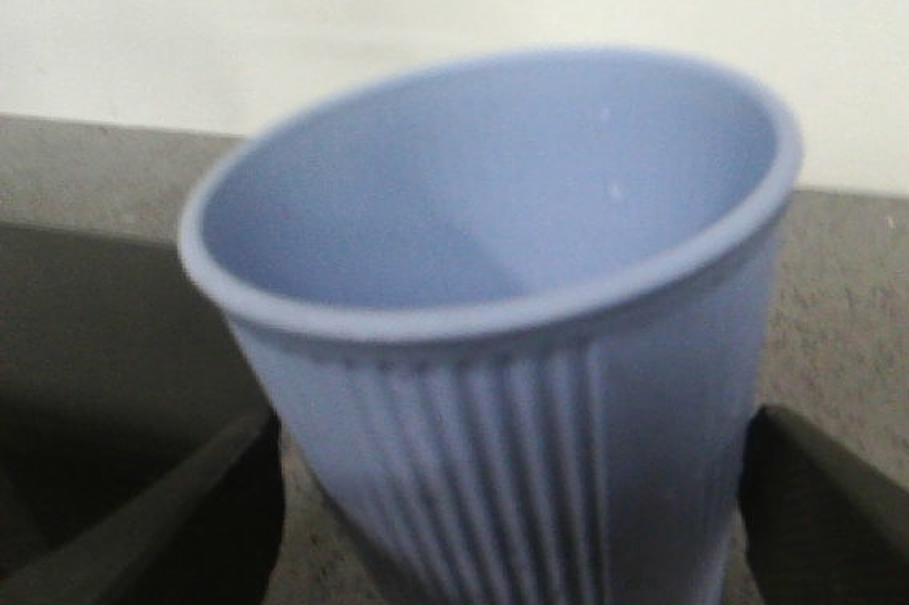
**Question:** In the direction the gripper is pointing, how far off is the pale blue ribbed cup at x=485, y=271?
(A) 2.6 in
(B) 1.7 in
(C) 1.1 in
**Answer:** C

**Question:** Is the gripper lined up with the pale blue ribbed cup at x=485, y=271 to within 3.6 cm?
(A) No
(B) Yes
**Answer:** B

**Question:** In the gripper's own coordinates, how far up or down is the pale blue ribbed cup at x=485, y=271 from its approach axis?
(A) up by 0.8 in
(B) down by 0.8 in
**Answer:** A

